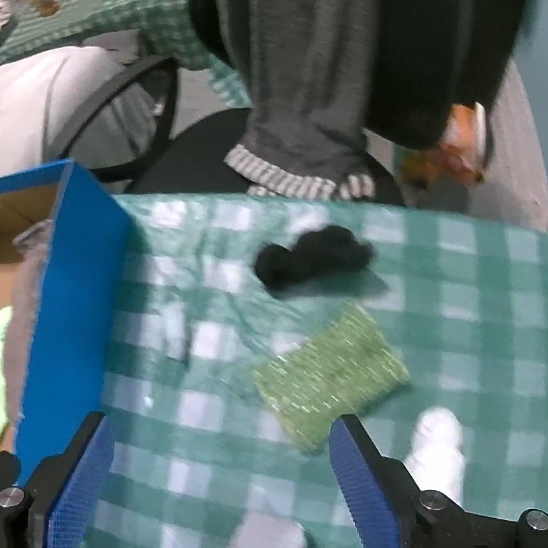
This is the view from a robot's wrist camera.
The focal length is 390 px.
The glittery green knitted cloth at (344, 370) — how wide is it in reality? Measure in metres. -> 0.068 metres.
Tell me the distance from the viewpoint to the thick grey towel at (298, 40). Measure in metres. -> 0.441 metres.
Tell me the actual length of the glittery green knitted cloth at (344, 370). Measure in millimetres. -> 103 millimetres.
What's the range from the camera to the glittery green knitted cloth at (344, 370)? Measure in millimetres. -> 284 millimetres.
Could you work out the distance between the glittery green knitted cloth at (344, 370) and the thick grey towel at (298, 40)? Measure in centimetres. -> 46.0 centimetres.
